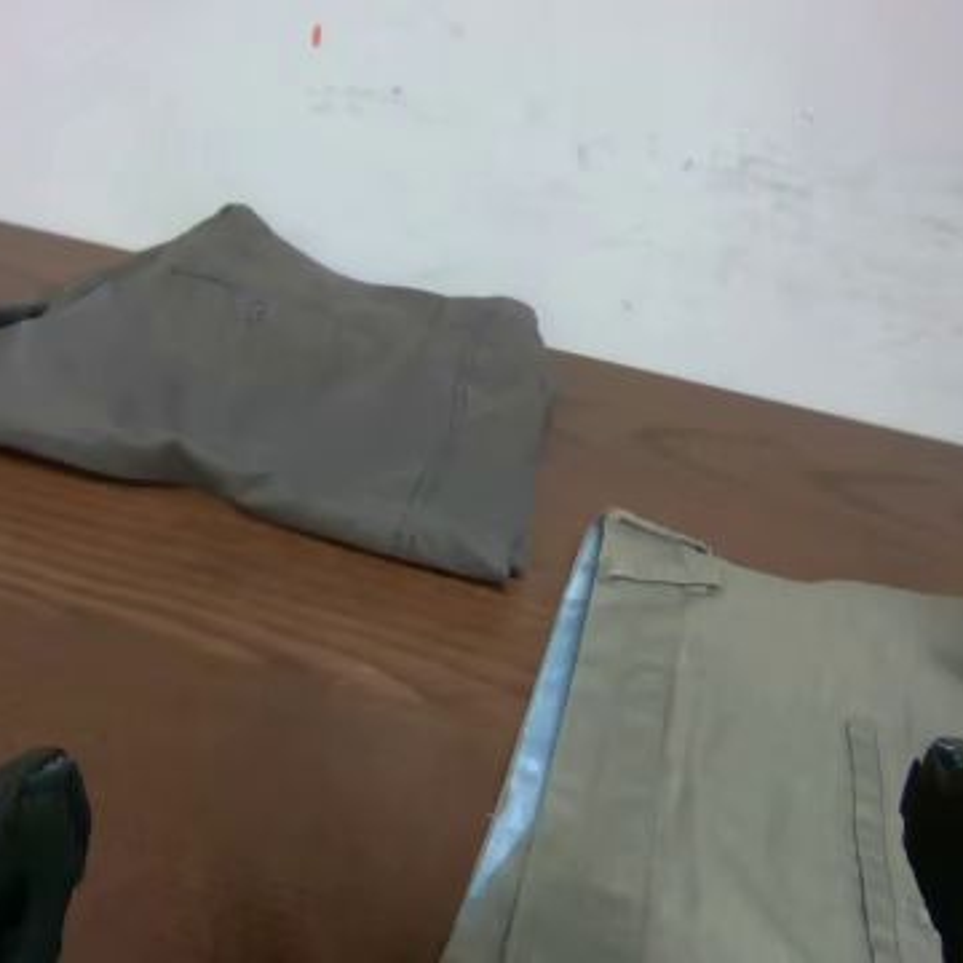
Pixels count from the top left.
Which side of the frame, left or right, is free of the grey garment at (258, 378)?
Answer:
right
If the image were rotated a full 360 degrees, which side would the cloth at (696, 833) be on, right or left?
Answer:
right
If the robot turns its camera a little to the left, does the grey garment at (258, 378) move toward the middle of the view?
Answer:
yes
